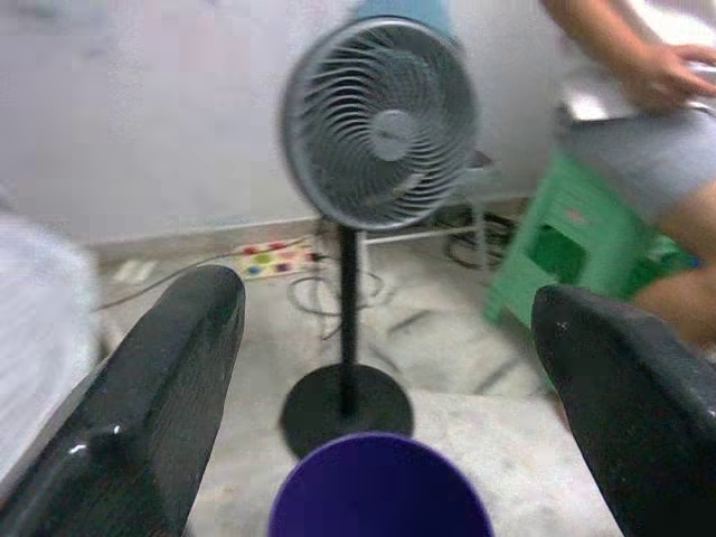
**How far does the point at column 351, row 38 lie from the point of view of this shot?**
The depth is 0.502 m.

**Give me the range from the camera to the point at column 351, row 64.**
0.514 m.

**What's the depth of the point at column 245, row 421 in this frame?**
Roughly 0.983 m from the viewpoint.

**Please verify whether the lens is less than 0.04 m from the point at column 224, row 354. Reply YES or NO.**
NO.

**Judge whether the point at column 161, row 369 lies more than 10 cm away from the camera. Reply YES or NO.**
NO.

